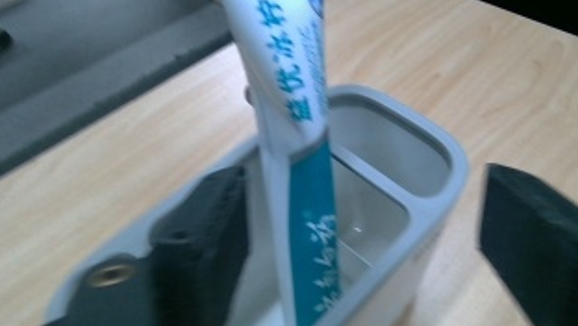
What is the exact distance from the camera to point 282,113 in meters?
0.127

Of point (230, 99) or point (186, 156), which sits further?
point (230, 99)

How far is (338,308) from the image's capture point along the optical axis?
4.72 inches

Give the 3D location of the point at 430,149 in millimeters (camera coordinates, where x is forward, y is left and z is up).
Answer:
(163, -59, 6)

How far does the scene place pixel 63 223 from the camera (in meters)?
0.288

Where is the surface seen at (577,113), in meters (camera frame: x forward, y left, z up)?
(0.306, -0.234, 0.040)

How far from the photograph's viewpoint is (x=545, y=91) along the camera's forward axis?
32.6cm

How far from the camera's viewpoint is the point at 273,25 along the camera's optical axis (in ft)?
0.416

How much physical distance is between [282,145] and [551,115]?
0.912 feet

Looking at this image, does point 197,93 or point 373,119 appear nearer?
point 373,119

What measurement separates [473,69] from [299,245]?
0.941ft

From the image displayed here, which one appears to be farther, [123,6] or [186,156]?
[123,6]

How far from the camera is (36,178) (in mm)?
317

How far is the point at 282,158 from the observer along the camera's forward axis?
0.136 metres

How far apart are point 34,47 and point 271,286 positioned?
1.617 metres

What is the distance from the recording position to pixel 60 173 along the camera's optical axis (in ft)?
1.044

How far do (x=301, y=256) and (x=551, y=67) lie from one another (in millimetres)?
330

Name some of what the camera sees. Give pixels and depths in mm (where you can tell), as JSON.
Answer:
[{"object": "holder", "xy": [432, 189]}, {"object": "tube", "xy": [293, 87], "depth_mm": 125}]
